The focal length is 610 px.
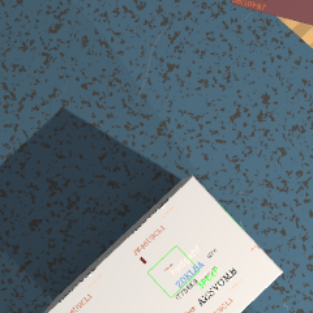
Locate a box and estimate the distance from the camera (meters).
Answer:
[156, 297], 0.361 meters

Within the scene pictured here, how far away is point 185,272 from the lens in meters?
0.362

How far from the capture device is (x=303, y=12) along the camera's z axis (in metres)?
0.475

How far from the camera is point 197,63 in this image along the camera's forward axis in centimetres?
47.2

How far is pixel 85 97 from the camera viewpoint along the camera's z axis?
46.8cm
